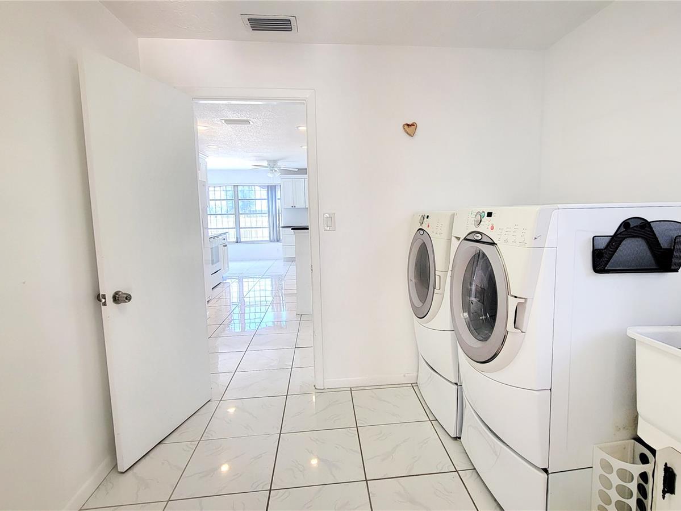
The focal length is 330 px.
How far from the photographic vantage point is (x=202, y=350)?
2.18 m

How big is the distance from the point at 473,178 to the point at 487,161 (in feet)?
0.49

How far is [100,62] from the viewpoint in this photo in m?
1.51

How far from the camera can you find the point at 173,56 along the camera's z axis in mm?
2088

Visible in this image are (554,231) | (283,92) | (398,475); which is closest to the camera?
(554,231)

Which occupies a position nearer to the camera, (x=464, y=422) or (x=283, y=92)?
(x=464, y=422)

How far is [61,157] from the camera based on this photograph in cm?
143

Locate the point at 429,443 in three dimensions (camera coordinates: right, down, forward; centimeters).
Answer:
(48, 101, 175)

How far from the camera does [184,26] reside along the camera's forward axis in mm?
1931

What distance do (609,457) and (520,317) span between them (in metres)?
0.59

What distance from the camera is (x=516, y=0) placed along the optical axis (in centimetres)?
162

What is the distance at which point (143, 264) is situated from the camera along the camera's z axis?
1.73m

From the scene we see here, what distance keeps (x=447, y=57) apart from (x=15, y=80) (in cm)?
217

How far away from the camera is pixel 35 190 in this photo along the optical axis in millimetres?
1305

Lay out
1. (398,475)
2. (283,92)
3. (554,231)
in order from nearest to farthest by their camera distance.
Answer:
(554,231) → (398,475) → (283,92)

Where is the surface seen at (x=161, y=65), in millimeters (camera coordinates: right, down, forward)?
(-1078, -1158, 2092)

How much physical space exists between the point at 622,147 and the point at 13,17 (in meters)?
2.63

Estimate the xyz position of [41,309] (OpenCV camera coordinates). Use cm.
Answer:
(-111, 20, 131)

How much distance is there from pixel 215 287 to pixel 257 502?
14.5 ft

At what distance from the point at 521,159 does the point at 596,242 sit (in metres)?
1.40

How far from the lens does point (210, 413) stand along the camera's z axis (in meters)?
2.11

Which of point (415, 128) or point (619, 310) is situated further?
point (415, 128)

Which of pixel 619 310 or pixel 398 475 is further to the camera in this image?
pixel 398 475
